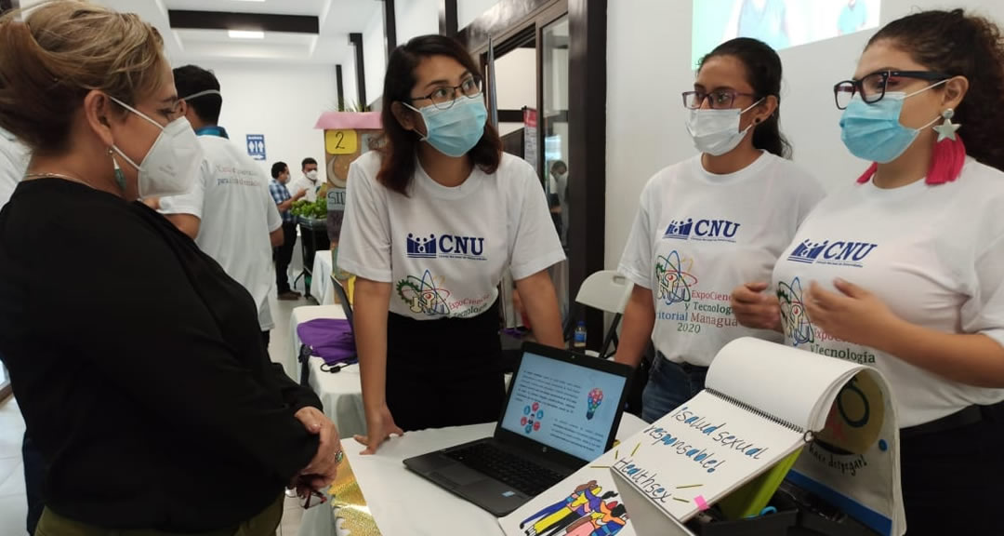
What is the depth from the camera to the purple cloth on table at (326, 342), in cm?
256.6
